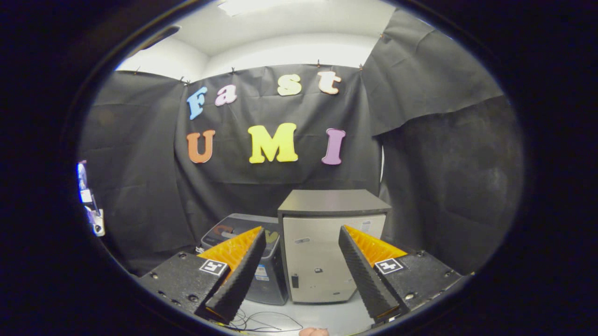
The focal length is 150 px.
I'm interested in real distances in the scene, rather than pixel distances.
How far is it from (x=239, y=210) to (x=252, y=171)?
1.353ft

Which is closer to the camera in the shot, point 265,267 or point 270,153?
point 265,267

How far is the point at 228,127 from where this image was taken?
3.596 feet

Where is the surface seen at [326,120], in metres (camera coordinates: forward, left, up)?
(1.048, -0.170, 0.414)

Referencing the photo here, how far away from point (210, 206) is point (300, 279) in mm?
1054

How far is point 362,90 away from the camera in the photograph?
1.012 m

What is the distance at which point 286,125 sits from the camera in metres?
1.063

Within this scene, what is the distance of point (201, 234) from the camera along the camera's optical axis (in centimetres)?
110.9

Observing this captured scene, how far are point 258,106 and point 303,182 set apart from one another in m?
0.778

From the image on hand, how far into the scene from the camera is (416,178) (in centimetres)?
64.9

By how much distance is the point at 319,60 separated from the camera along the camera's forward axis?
3.326ft

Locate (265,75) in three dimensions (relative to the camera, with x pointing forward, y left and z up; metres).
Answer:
(1.054, 0.340, 0.959)

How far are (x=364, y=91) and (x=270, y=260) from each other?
4.707ft

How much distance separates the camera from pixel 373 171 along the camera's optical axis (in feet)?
3.299

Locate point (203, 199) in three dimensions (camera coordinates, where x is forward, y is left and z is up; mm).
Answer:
(1115, 896, -306)

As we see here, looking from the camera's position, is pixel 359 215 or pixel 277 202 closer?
pixel 359 215

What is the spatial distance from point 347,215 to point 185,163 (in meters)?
1.432

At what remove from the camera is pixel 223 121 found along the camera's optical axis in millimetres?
1096

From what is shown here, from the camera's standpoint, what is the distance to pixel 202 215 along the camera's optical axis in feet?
3.765

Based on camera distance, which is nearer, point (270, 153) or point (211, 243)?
point (211, 243)

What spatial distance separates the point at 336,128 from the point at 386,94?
1.563ft
